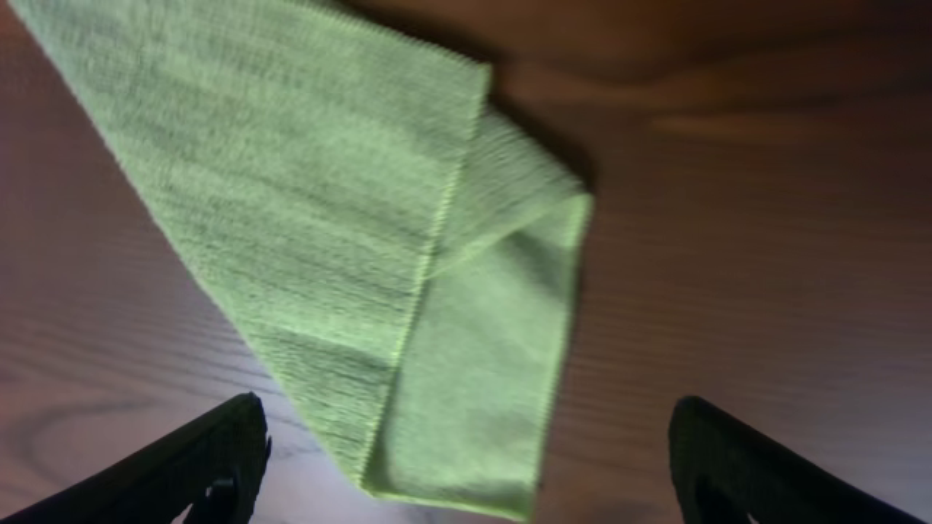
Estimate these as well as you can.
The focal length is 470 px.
[request] Need to know: does aligning with the cloth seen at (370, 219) require a leftward move of the jaws?
[reply] yes
[request] find the forward offset of the cloth from the fingertips along the approach axis
[reply] roughly 13.6 cm
